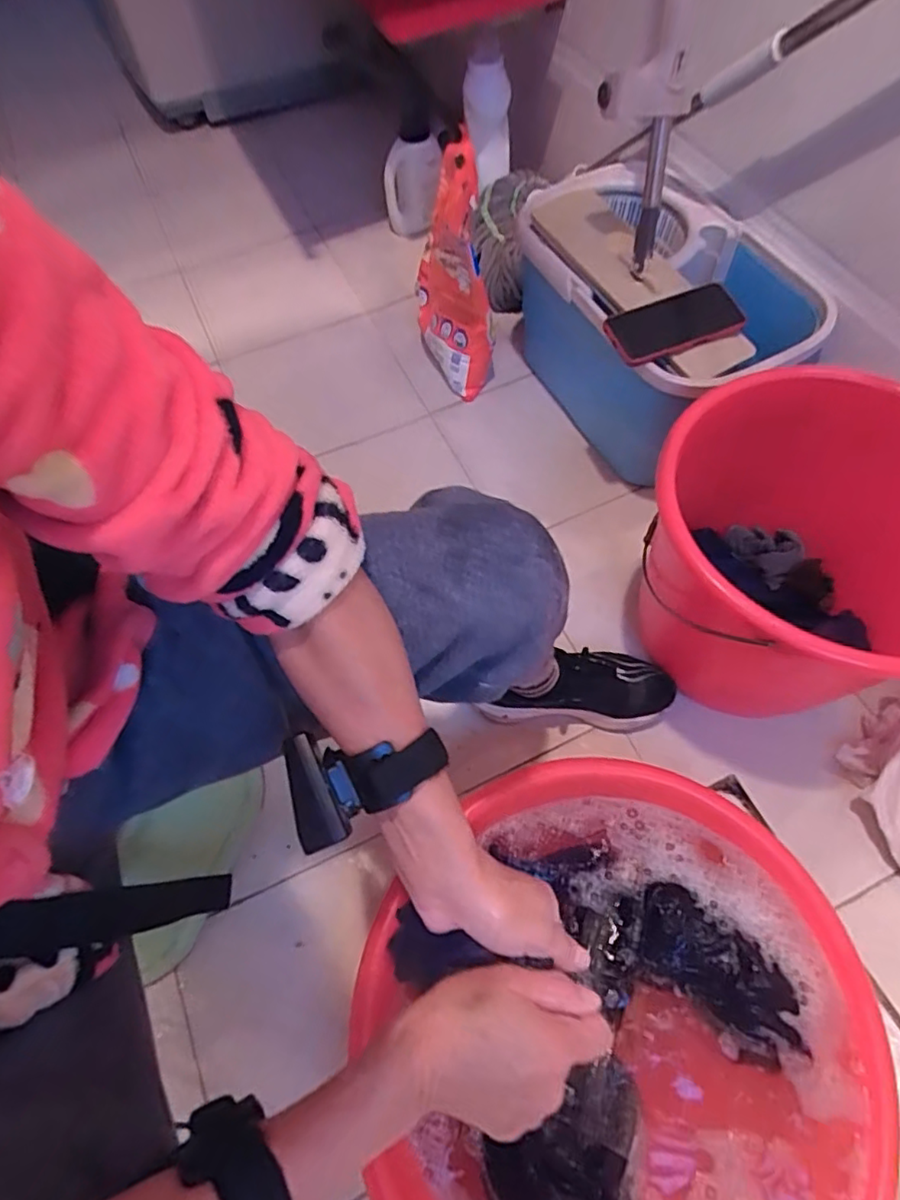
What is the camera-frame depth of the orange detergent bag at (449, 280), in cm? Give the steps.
Edge pixels: (449, 142), (473, 400)
Physical span parallel to the image plane ≈ 43.4 cm
Apparent span = √((473 − 449)² + (400 − 142)²) = 259 px
Focal length ≈ 600 px
Distance from the camera = focal length × physical span / apparent span = 600 × 43.4 / 259 = 100.5 cm
